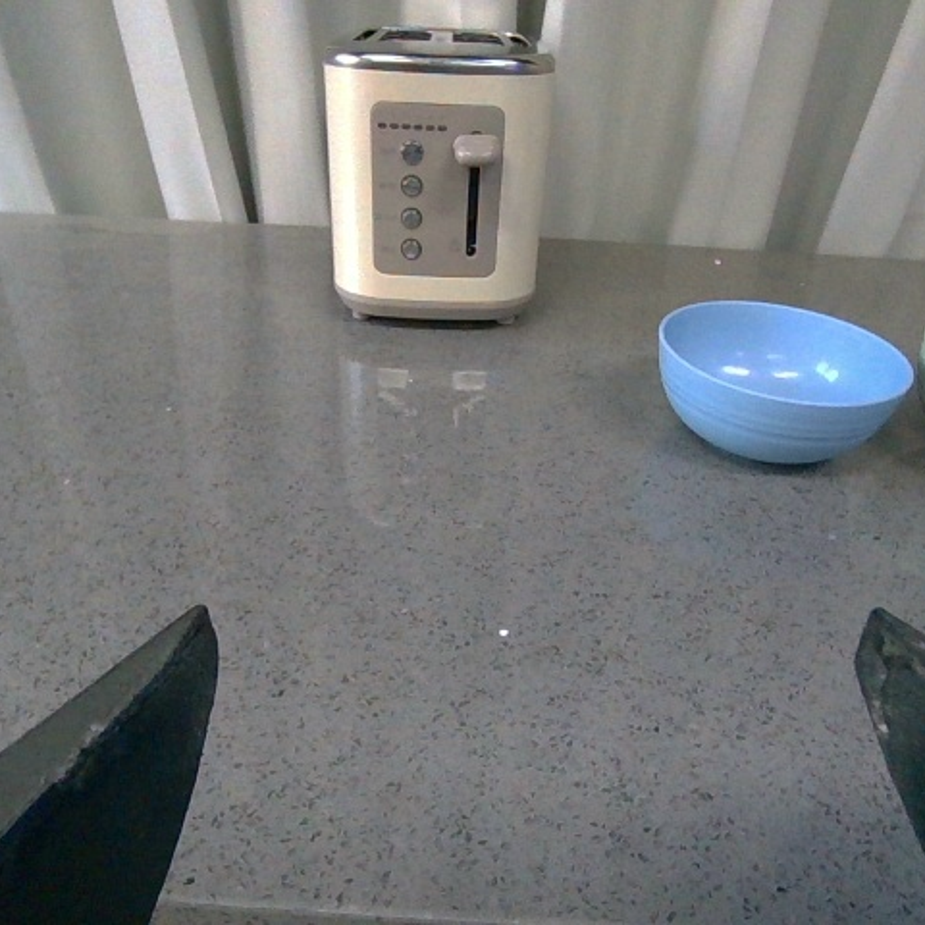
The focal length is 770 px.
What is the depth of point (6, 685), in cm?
27.8
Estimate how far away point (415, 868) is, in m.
0.225
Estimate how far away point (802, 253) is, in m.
0.787
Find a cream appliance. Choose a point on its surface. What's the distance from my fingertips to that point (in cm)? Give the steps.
Where the fingertips would meet: at (525, 635), depth: about 10.2 cm
Cream appliance: at (440, 114), depth: about 48.1 cm
Ahead = object depth - fingertip depth = 48.1 - 10.2 = 37.9 cm
Right of the fingertips: about -2.0 cm
Down from the fingertips: about -24.7 cm
Total distance = sqrt(ahead^2 + right^2 + down^2) = sqrt(37.9^2 + (-2.0)^2 + (-24.7)^2) = 45.3 cm
